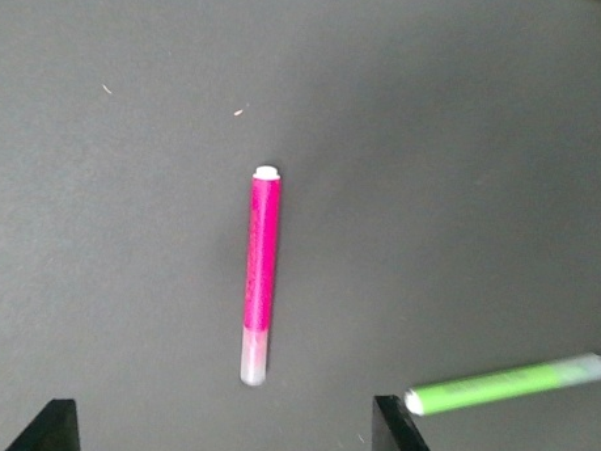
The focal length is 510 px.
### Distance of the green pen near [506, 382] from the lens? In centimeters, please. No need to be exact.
I'd say 34 cm.

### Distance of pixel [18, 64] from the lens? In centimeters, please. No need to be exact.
I'd say 27 cm.

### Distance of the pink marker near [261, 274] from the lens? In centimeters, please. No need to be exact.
I'd say 31 cm.

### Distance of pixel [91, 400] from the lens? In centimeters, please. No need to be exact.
I'd say 31 cm.

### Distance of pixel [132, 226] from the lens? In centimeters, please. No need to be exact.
I'd say 30 cm.

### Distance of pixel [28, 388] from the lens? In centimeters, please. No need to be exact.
I'd say 30 cm.

